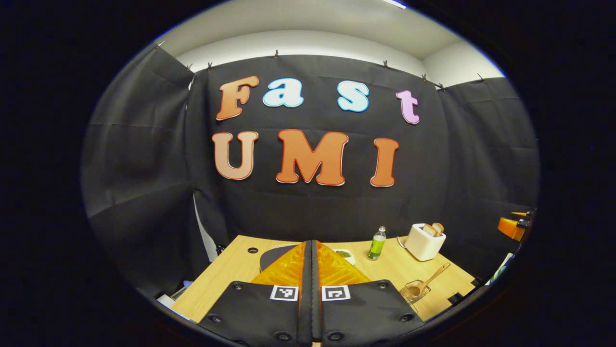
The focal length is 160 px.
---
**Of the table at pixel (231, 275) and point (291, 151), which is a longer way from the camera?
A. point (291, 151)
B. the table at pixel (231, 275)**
A.

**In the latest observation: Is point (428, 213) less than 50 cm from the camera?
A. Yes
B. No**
B.

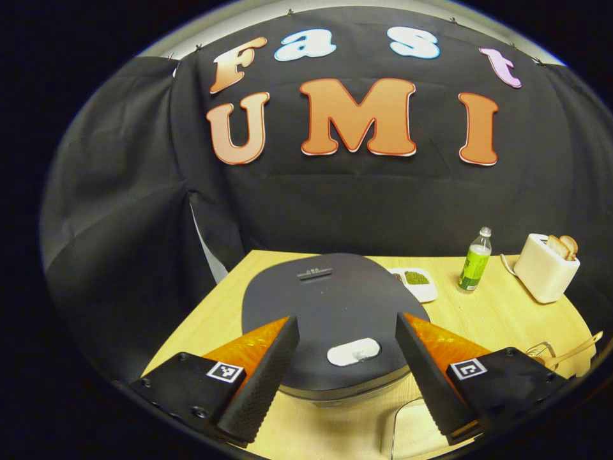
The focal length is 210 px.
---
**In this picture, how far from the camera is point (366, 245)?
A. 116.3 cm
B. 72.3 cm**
B.

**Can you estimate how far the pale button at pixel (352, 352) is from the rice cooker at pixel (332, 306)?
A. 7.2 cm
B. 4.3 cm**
A.

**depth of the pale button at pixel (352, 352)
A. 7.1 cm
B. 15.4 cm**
B.

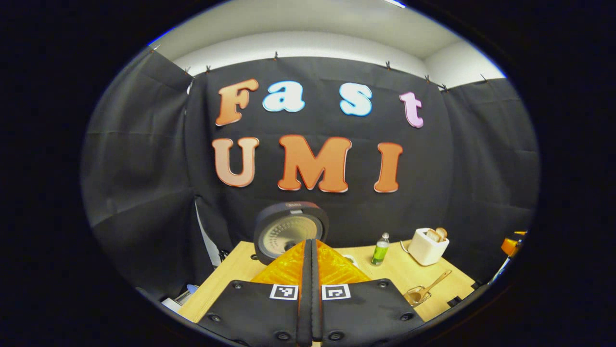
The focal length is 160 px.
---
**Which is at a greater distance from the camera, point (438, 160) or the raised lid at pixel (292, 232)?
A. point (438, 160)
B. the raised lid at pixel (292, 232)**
A.

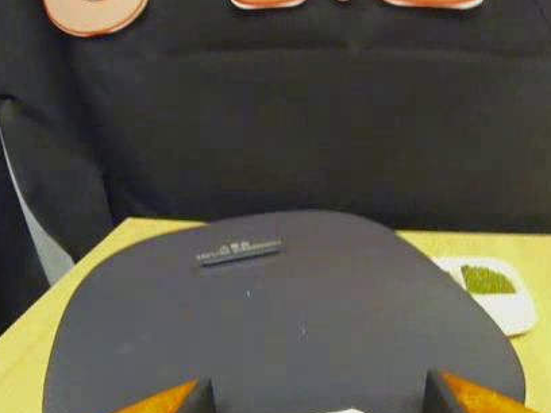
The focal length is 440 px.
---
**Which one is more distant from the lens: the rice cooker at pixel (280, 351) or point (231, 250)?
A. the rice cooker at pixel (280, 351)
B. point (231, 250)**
B.

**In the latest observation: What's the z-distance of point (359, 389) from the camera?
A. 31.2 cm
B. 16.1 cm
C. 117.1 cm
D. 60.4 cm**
B.

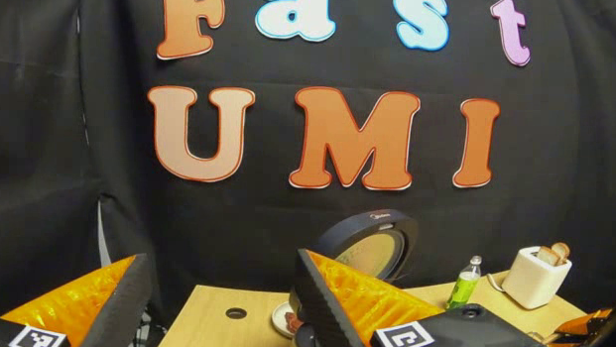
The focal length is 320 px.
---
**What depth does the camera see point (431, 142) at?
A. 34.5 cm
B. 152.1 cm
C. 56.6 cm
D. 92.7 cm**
D.

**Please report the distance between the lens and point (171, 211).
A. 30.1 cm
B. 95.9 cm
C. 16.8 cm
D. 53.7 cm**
B.

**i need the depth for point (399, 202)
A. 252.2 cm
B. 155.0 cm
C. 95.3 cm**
C.

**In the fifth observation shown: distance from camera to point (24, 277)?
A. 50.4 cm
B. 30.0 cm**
A.

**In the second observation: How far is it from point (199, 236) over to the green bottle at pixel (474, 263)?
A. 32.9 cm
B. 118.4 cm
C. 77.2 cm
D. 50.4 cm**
B.

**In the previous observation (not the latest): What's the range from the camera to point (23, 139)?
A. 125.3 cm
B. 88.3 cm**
B.

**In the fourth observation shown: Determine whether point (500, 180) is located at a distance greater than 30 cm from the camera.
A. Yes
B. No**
A.

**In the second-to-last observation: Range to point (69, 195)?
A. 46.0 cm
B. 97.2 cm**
B.

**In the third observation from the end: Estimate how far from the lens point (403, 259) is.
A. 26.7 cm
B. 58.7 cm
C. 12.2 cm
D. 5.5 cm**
B.

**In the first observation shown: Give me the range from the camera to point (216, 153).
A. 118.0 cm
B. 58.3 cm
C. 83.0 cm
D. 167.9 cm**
C.

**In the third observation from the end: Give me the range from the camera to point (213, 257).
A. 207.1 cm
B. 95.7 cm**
B.

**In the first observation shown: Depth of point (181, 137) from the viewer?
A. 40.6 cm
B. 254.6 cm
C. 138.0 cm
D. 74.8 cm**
D.

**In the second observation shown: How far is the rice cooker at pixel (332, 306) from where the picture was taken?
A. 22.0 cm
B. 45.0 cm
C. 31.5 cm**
A.

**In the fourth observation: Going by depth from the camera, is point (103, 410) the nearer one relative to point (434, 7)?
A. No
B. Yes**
B.

